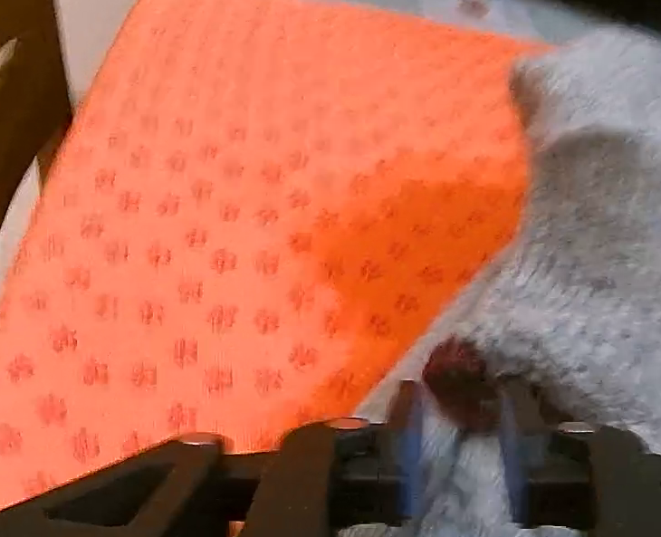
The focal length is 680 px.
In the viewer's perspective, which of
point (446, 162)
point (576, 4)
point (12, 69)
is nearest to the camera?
point (446, 162)

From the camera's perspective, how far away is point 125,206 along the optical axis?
0.284 meters

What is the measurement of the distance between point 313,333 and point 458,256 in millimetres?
88

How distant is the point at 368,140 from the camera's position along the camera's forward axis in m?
0.356

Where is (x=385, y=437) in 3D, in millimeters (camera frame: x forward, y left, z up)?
(102, -8, -26)

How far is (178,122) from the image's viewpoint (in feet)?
1.080

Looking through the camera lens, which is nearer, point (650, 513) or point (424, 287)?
point (650, 513)

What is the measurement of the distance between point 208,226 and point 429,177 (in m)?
0.122

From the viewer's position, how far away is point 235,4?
16.83 inches

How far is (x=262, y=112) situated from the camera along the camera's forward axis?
0.350m

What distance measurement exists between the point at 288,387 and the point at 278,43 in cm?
24.3

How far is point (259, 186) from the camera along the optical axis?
1.022 feet

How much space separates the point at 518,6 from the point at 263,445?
48.1cm

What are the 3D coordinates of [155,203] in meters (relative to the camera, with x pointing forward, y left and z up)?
(0.288, 0.077, 0.027)

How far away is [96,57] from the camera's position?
4.373 feet

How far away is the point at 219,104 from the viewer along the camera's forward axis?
346 millimetres

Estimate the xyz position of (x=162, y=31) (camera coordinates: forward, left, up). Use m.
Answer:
(0.386, 0.106, 0.140)

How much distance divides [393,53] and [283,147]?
0.460ft

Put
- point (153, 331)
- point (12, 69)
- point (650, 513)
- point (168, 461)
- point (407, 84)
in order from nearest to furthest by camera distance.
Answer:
point (650, 513)
point (168, 461)
point (153, 331)
point (407, 84)
point (12, 69)

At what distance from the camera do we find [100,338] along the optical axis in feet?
0.774

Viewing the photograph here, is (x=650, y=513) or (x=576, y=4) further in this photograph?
(x=576, y=4)

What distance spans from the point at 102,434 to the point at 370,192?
176 mm

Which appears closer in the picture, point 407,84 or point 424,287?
point 424,287
